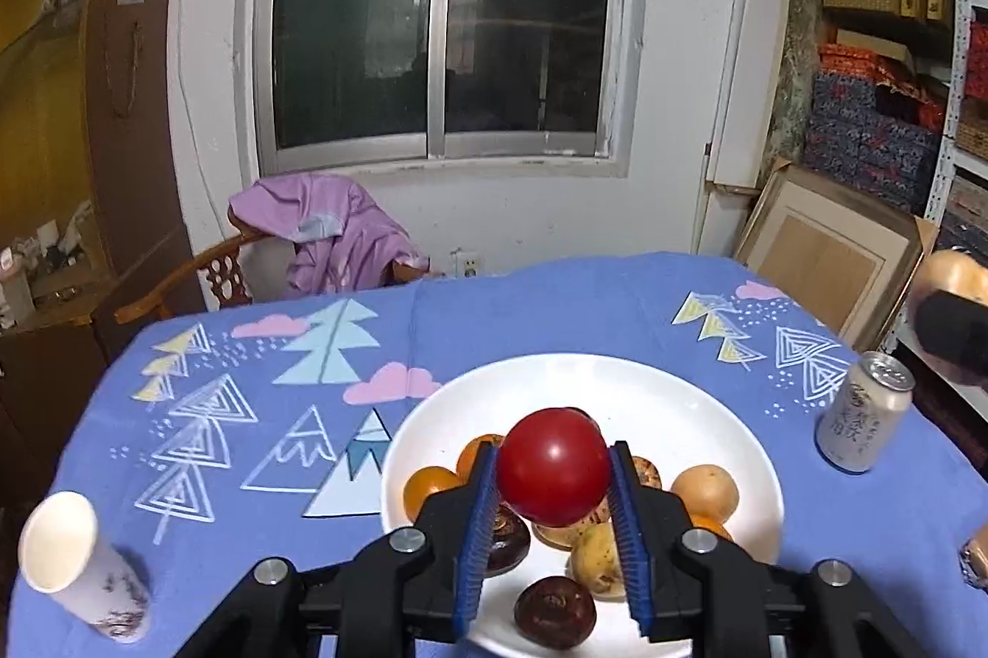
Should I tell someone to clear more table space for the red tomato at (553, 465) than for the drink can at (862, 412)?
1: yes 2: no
2
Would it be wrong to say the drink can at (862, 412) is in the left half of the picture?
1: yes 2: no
1
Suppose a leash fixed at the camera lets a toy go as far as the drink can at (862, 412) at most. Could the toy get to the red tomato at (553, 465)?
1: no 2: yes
2
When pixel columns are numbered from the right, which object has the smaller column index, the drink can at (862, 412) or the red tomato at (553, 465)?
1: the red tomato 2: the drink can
2
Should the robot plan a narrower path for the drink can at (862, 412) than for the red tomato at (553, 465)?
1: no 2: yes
1
